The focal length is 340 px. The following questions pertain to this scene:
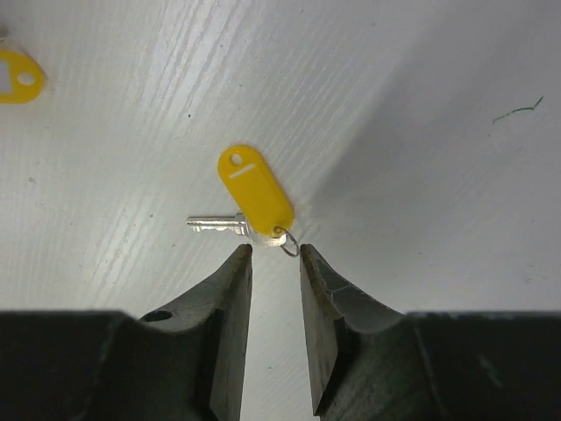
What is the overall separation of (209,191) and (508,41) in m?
0.133

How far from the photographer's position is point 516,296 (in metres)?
0.167

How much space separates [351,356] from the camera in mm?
49

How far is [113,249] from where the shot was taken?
20.0 cm

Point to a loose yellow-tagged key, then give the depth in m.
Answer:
(256, 200), 0.162 m

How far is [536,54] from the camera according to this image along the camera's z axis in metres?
0.116

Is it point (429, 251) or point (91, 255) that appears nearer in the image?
point (429, 251)

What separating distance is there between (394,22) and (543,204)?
0.097 m

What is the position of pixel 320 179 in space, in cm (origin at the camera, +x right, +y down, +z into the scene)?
(1.8, -1.5, 15.4)

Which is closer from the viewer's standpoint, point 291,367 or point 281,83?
point 281,83

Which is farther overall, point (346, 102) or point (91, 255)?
point (91, 255)

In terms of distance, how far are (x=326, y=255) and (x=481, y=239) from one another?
7.2cm

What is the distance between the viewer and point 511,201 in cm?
14.3

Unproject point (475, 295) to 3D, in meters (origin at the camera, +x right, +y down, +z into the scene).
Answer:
(0.098, 0.042, 0.170)

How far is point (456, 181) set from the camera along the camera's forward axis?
0.143 m

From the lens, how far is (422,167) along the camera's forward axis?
0.143m

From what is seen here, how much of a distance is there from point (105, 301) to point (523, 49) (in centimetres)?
25.6

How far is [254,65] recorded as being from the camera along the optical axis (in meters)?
0.134
